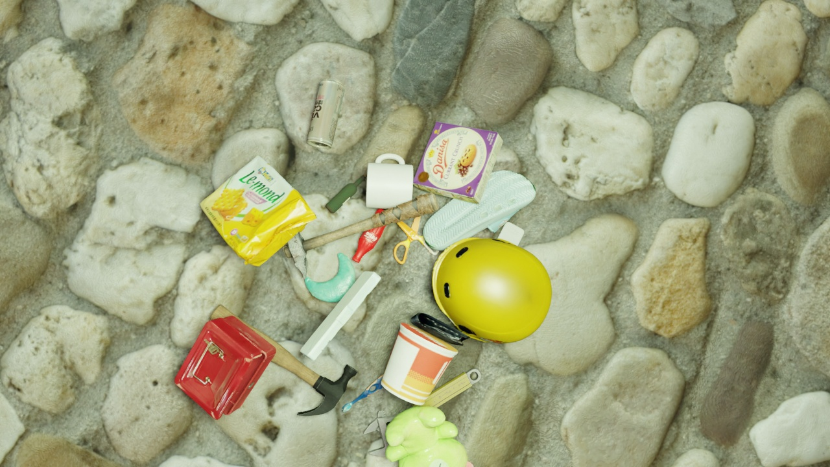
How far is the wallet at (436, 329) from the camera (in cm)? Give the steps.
Edges: (412, 316), (463, 341)
Physical size: about 11.3 cm
Size in the image = sqrt((463 - 412)^2 + (341 - 316)^2) = 57 px
Focal length: about 600 px
Distance from the camera = focal length * physical size / size in the image = 600 * 11.3 / 57 = 118.9 cm
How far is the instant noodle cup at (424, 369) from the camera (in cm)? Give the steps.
Edges: (432, 335), (400, 398)
Physical size: about 14.0 cm
Size in the image = sqrt((432 - 400)^2 + (398 - 335)^2) = 71 px
Distance from the camera = focal length * physical size / size in the image = 600 * 14.0 / 71 = 118.3 cm
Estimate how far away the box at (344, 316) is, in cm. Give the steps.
Edges: (374, 272), (306, 356)
Physical size: about 20.8 cm
Size in the image = sqrt((374 - 306)^2 + (356 - 272)^2) = 108 px
Distance from the camera = focal length * physical size / size in the image = 600 * 20.8 / 108 = 115.6 cm
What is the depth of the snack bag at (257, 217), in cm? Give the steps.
Edges: (224, 240), (289, 184)
Physical size: about 16.5 cm
Size in the image = sqrt((289 - 224)^2 + (240 - 184)^2) = 86 px
Distance from the camera = focal length * physical size / size in the image = 600 * 16.5 / 86 = 115.1 cm
